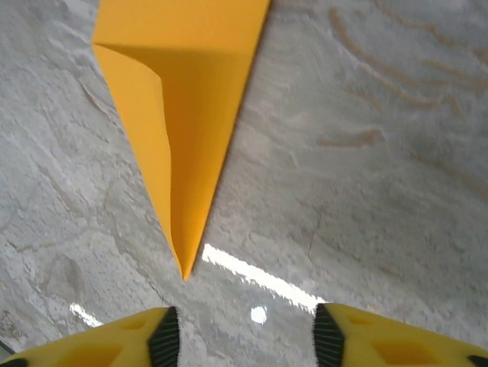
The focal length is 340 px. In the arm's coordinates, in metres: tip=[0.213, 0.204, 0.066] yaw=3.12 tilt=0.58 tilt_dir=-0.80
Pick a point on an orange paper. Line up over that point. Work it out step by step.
Orange paper: at (174, 42)
Spot straight below the gripper: (301, 269)
Gap right in the picture ~ -0.057 m
Gap up in the picture ~ 0.101 m
Picture right, in the arm's axes = (cos(yaw), sin(yaw)) = (cos(3.12), sin(3.12)) = (-1.000, 0.022)
Picture up, in the arm's axes = (-sin(yaw), cos(yaw)) = (-0.022, -1.000)
Move = gap right * picture right + gap up * picture up = -0.057 * (-1.000, 0.022) + 0.101 * (-0.022, -1.000) = (0.055, -0.102) m
Target = tip + move = (0.213, 0.204) + (0.055, -0.102) = (0.268, 0.102) m
Distance to move = sqrt(0.055**2 + (-0.102)**2) = 0.116 m
Lined up already (within 0.02 m)? 0.116 >= 0.02, so no
